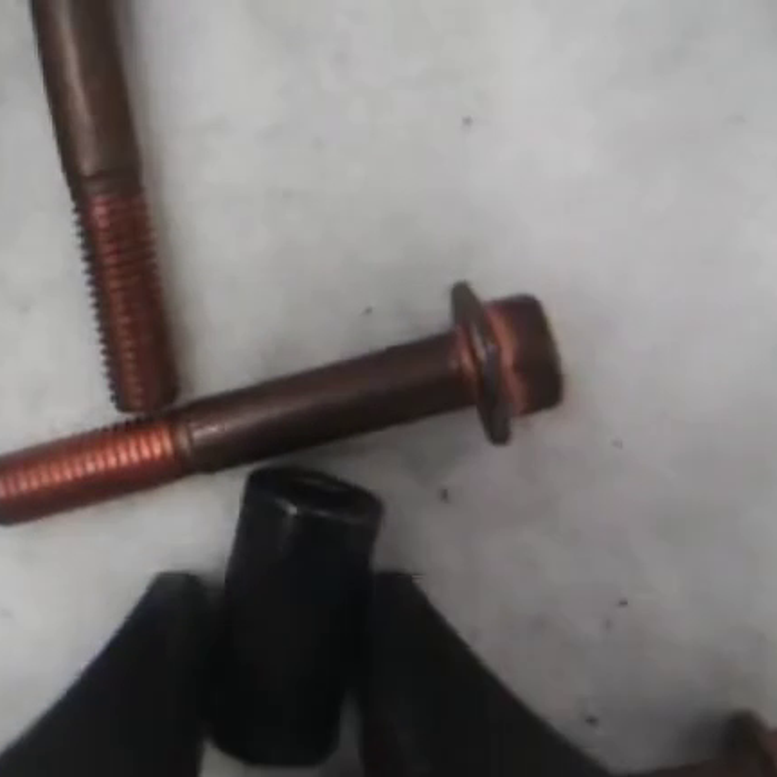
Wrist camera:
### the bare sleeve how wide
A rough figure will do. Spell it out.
Two centimetres

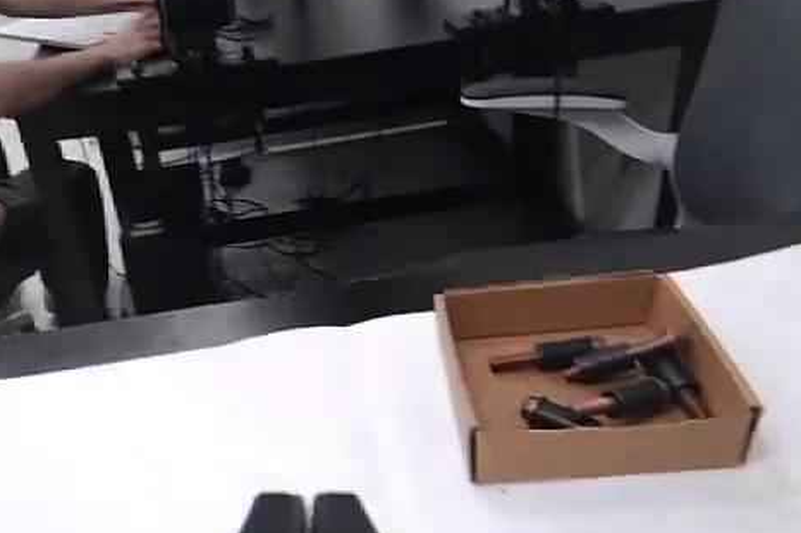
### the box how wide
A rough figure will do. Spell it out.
Sixteen centimetres

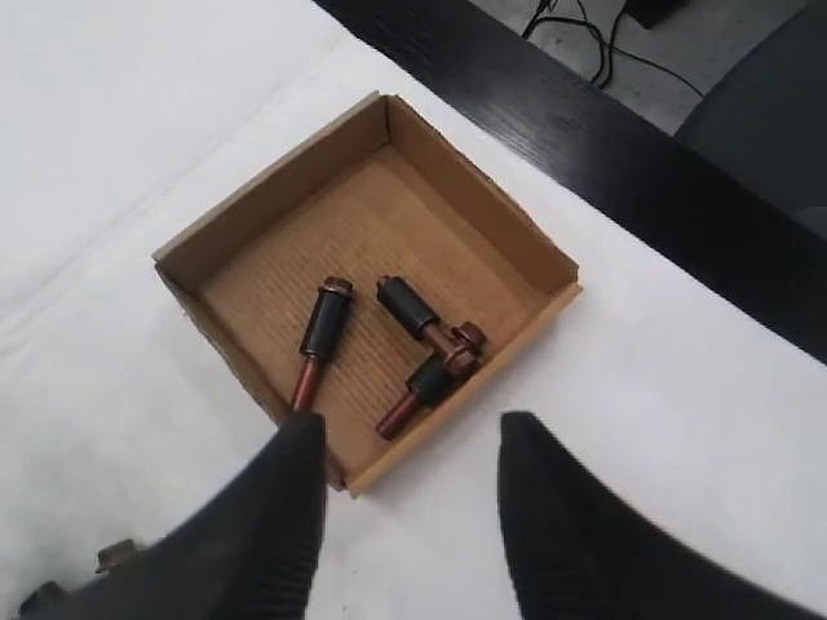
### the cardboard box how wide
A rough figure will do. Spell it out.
Sixteen centimetres

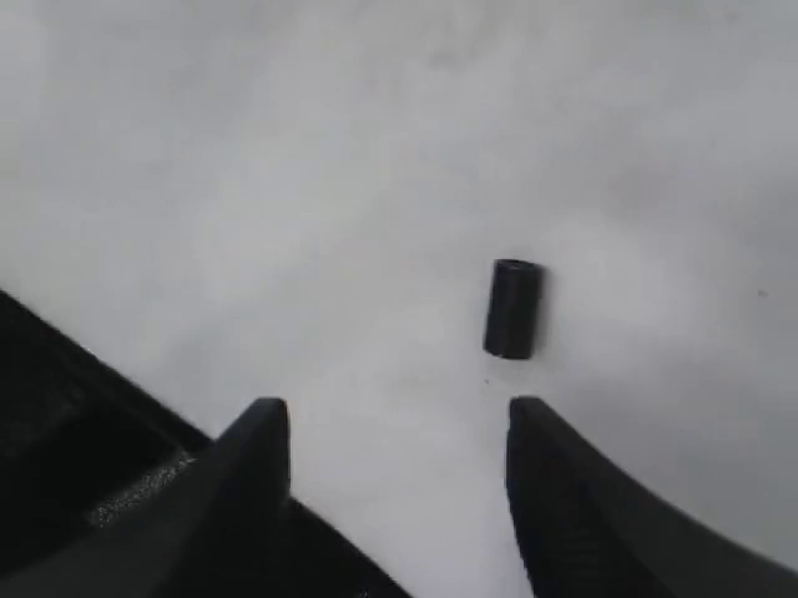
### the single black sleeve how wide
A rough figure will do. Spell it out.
Two centimetres

